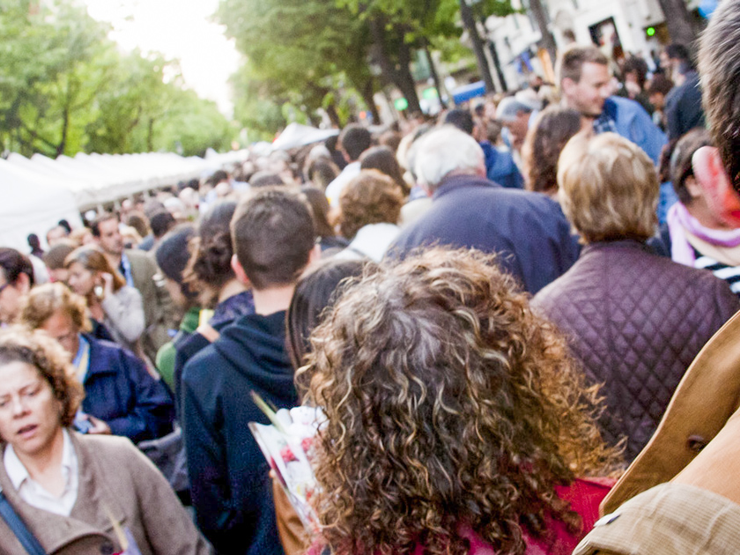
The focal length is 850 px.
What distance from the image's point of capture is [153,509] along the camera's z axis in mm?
3332

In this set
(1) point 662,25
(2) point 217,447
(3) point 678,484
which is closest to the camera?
(3) point 678,484

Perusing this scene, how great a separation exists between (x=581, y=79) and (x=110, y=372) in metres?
3.34

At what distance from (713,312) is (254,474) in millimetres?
1646

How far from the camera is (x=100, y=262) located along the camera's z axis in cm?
638

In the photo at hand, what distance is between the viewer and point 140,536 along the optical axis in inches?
128

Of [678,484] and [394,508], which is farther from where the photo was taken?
[394,508]

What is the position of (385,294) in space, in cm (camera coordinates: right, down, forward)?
(3, 4, 177)

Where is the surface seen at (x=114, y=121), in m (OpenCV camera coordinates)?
(-11.37, -6.95, 37.98)

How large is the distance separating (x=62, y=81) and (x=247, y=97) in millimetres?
19810

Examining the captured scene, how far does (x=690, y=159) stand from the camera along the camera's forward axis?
362 cm

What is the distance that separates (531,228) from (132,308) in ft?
11.7

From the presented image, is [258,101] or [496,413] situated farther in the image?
[258,101]

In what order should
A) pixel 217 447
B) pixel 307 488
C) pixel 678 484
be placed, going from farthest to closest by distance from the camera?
pixel 217 447 > pixel 307 488 > pixel 678 484

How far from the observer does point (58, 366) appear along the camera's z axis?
143 inches

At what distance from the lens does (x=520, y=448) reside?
171 cm

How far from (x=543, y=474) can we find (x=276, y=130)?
73.7m

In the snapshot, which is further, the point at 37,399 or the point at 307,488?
the point at 37,399

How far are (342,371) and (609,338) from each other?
1.25m

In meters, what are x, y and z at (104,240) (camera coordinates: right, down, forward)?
(-2.77, -0.38, 8.93)

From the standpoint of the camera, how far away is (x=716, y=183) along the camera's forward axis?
3.94 feet

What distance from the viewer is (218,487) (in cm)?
309

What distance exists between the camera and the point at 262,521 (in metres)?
3.02
